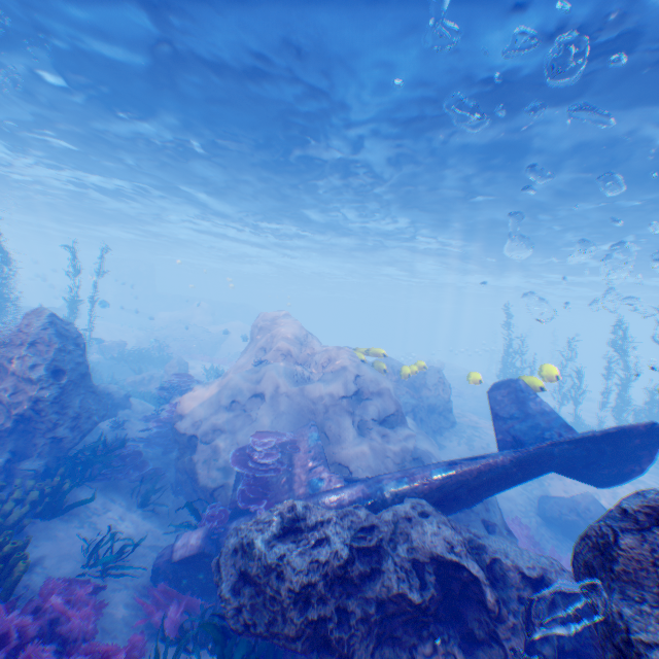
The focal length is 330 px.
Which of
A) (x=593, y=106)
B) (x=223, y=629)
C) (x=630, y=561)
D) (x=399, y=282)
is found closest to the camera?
(x=630, y=561)

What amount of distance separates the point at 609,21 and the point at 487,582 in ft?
37.1

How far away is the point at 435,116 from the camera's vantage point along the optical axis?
36.8 feet

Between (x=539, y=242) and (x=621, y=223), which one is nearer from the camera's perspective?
(x=621, y=223)

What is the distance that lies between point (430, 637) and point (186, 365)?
19670 mm

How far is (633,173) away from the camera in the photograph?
1321 centimetres

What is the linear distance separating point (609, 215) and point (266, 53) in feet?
61.2

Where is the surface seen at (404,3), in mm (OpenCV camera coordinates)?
(1687, -7364, 7445)

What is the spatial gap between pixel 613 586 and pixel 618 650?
1.32 feet

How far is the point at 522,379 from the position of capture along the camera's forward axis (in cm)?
920

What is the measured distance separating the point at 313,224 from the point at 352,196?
728 cm

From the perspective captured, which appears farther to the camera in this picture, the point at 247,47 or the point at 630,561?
the point at 247,47

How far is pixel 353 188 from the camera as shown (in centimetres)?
1800

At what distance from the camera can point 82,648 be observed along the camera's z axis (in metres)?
4.73

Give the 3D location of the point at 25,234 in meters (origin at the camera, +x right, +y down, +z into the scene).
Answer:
(-44.61, -13.97, 48.31)

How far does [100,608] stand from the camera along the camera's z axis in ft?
19.4

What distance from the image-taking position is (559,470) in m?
6.70

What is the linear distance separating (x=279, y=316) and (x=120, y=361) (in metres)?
13.8

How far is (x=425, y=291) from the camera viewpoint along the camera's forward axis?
5997 centimetres

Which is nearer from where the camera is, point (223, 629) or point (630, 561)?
point (630, 561)

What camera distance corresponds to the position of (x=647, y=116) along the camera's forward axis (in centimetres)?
1003

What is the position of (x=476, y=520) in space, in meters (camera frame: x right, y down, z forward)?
(3.24, 4.22, 7.27)

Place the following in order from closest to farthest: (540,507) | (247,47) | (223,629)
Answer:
(223,629)
(247,47)
(540,507)
